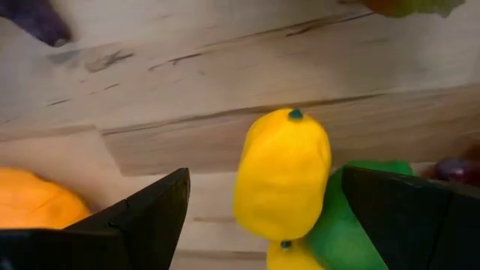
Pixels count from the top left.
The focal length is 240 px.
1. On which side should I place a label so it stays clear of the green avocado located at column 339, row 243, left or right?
left
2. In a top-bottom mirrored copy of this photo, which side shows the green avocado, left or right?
right
